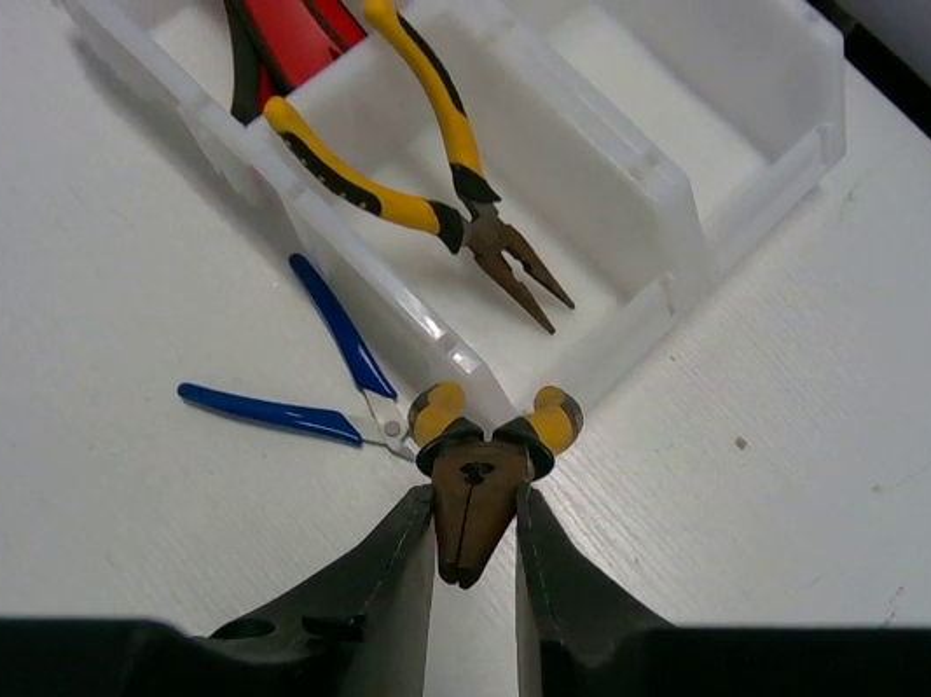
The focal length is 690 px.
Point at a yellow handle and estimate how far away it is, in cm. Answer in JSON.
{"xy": [409, 210], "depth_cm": 29.5}
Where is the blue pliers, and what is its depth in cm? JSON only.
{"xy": [386, 423], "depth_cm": 33.2}
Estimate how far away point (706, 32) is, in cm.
35.4
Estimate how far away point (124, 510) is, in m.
0.323
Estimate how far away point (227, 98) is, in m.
0.374
